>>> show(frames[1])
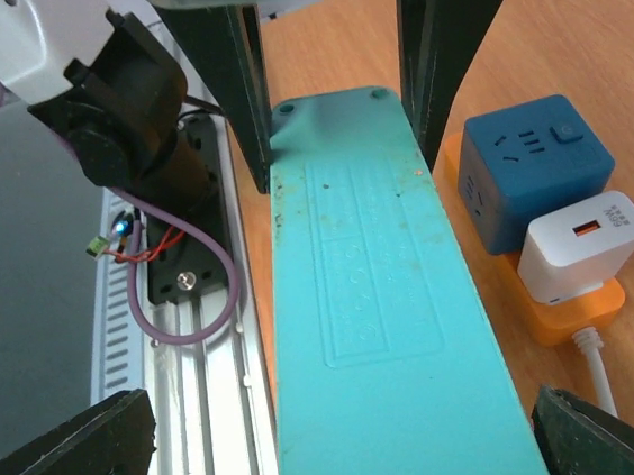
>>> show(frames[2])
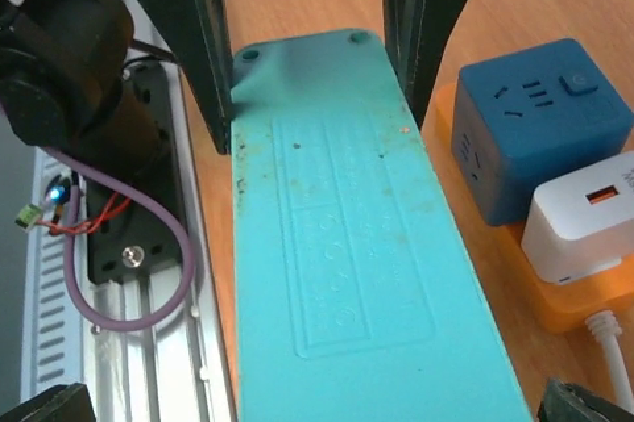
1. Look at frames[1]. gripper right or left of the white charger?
left
